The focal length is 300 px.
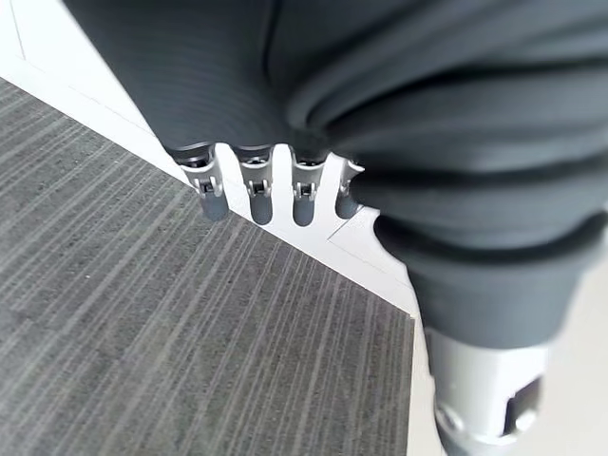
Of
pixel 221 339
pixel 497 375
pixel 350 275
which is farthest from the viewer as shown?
pixel 350 275

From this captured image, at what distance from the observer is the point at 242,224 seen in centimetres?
73.0

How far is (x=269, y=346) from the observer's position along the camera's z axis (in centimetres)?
63.3

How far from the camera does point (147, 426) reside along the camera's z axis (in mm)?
487

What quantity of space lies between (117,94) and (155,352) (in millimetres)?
562

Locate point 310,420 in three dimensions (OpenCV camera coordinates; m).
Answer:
(-0.002, 0.361, 0.608)

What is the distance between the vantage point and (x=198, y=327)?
0.588m

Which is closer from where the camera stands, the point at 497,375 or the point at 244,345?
the point at 497,375

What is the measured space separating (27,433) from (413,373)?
2.502ft

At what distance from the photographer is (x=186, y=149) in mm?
116

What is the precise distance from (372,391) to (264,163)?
0.688m

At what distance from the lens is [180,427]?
0.508 metres

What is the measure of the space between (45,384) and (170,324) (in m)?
0.191

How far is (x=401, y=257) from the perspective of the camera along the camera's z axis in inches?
2.66

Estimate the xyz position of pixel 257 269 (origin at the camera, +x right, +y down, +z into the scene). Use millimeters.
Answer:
(-125, 59, 698)

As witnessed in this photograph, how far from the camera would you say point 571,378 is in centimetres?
47.7

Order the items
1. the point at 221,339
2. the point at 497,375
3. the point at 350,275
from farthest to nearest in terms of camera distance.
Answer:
1. the point at 350,275
2. the point at 221,339
3. the point at 497,375

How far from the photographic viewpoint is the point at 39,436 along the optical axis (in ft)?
1.362

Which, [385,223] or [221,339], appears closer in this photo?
[385,223]

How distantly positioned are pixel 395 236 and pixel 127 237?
0.659 metres

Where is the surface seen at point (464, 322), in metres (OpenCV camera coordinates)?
(0.032, 0.016, 0.062)

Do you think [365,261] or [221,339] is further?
[365,261]
